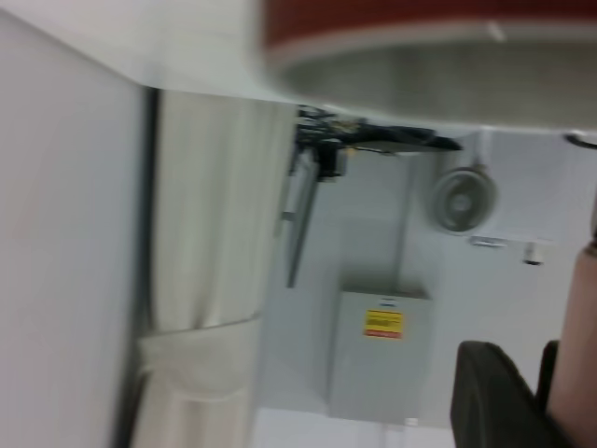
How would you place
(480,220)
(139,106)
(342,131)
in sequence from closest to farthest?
(139,106), (342,131), (480,220)

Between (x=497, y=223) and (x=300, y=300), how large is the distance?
103.9cm

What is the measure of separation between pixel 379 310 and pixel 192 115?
7.433 feet

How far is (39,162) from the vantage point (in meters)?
0.516

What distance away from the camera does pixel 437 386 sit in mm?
2884

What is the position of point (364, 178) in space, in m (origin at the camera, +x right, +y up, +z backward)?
(0.361, 0.255, -2.889)

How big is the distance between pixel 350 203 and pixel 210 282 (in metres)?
2.182

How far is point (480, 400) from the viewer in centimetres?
9.7

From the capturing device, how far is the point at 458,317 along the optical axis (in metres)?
2.861

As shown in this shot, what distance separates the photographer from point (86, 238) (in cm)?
62.5

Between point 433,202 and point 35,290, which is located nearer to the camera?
point 35,290

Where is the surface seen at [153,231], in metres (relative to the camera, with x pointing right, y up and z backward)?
(-0.190, -0.003, -0.772)

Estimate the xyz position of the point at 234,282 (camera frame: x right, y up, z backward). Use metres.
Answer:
(-0.081, -0.074, -0.782)

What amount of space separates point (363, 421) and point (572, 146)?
66.75 inches

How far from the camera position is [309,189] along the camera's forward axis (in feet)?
5.944

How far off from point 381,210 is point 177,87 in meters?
2.267

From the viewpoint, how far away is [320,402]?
2952 mm

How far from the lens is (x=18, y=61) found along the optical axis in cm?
46.3

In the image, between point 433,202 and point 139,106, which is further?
point 433,202

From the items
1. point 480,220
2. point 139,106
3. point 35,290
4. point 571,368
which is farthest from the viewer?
point 480,220

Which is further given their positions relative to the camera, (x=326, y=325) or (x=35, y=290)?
(x=326, y=325)

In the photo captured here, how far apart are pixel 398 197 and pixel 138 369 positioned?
2.224m

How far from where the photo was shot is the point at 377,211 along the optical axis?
9.479 feet
